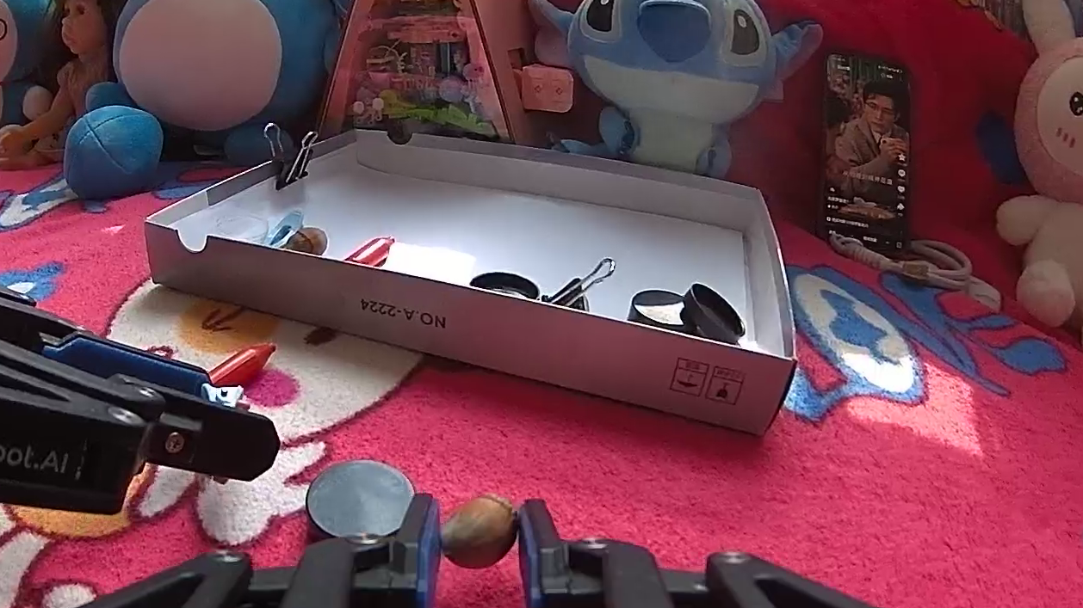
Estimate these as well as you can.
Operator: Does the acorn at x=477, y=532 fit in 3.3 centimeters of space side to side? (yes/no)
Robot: yes
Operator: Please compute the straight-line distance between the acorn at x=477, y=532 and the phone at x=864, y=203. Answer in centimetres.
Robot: 43.0 centimeters
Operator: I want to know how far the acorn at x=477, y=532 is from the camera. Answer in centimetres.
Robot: 13.9 centimeters
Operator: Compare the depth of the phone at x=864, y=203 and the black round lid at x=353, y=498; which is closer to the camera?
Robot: the black round lid
